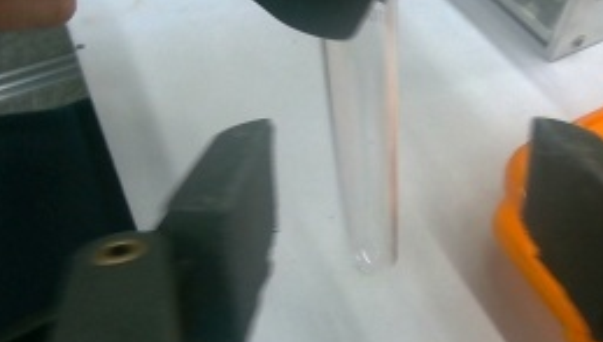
1. What depth would a depth sensor at the camera report for the spot at pixel 294,324? Use a full sentence.
In camera coordinates, the spot at pixel 294,324 has a depth of 180 mm.
2. depth of the spot at pixel 105,191
Use a full sentence.
The estimated depth of the spot at pixel 105,191 from the camera is 267 mm.
3. Need depth of the spot at pixel 471,287 from the camera. Use a full sentence.
The range from the camera to the spot at pixel 471,287 is 183 mm.
4. Length of the straight line joining the spot at pixel 308,259 and the spot at pixel 105,191? Reply in plain English.
Straight-line distance, the spot at pixel 308,259 to the spot at pixel 105,191: 125 mm.
5. In terms of distance from the camera, by what margin does the spot at pixel 587,61 exceed the spot at pixel 131,312? Use a full sentence.
The camera's distance to the spot at pixel 587,61 is greater than its distance to the spot at pixel 131,312 by 187 mm.
6. Give the range difference of the spot at pixel 36,173 relative to the spot at pixel 308,259. Use a full sentence.
With the spot at pixel 308,259 set to zero depth, the spot at pixel 36,173 sits at 83 mm.
